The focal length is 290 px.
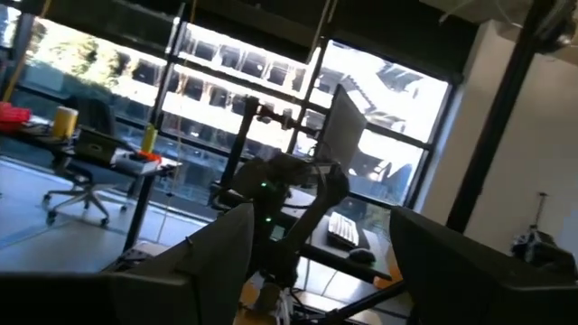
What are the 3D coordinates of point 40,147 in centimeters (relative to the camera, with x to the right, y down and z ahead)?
(-155.2, -10.9, 178.1)

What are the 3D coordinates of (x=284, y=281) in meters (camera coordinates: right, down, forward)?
(-0.019, 0.280, 0.704)

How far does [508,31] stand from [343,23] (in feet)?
5.717

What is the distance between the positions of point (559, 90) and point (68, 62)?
17.588 feet

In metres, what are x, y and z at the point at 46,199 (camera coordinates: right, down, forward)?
(-2.332, 0.321, 2.746)

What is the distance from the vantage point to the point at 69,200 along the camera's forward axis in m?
2.711

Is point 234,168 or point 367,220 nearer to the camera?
point 234,168

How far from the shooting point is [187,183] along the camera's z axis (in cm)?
344.0

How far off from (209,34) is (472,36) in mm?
2973

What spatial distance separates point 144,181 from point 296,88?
199.2 cm

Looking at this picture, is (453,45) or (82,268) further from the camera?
(453,45)

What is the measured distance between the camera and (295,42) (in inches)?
127.09

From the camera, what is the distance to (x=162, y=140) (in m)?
3.410

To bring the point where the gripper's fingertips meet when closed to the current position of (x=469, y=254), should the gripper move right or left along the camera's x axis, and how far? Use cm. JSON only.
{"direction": "right", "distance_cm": 3.0}

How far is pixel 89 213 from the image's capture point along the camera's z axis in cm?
278.5

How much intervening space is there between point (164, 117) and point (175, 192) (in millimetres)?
888

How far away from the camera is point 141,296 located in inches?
1.62

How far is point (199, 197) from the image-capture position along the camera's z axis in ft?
11.332

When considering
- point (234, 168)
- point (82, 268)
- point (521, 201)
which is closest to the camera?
point (234, 168)

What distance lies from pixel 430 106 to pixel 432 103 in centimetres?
3.7

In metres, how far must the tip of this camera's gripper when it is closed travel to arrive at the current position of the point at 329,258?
1.053

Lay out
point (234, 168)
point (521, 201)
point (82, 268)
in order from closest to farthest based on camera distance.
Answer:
point (234, 168) < point (82, 268) < point (521, 201)

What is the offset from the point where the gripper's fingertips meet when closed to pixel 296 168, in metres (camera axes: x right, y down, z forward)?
(0.000, -0.012, 0.519)

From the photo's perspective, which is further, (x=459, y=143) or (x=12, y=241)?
(x=459, y=143)

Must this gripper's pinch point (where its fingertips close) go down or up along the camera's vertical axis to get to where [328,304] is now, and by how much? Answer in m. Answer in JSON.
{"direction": "down", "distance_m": 0.374}

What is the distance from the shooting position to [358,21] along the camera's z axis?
10.514 feet

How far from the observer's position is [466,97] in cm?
319.9
